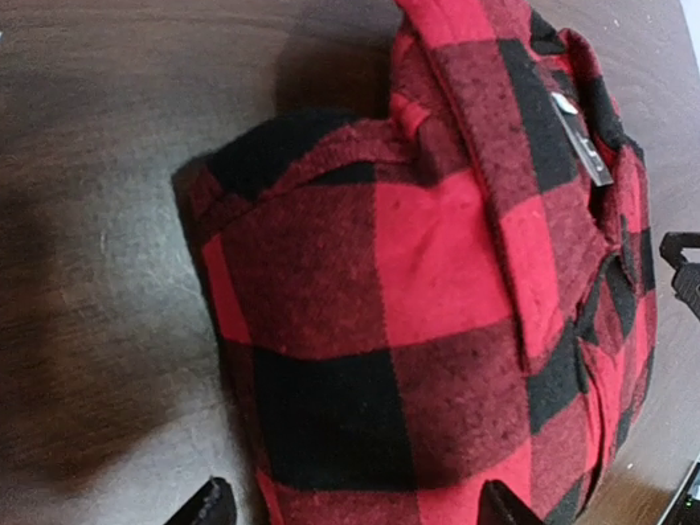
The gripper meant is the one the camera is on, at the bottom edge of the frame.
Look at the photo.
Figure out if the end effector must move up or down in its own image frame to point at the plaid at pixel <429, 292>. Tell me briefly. Up in the wrist-cam view.
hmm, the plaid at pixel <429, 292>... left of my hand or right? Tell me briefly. For the plaid at pixel <429, 292>, it's right.
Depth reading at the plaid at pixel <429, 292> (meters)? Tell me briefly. About 0.101 metres from the camera.
